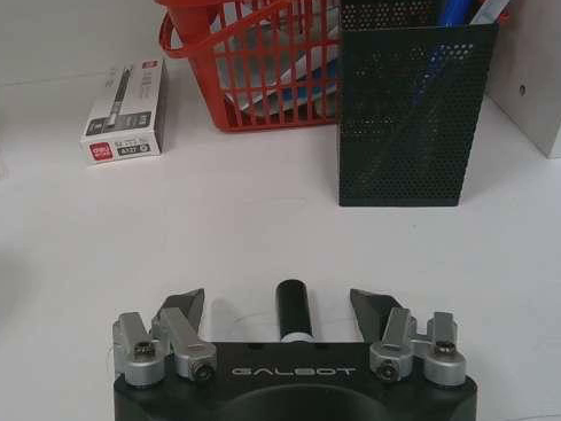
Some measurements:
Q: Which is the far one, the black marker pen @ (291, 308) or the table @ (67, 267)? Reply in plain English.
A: The table is the farther one.
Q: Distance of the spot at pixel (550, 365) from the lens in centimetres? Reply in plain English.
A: Roughly 19.8 centimetres.
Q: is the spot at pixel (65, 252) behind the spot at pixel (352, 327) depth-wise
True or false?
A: true
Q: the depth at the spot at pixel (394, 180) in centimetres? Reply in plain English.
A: Depth: 26.9 centimetres.
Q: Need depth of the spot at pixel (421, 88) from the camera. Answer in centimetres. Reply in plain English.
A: Estimated at 23.0 centimetres.
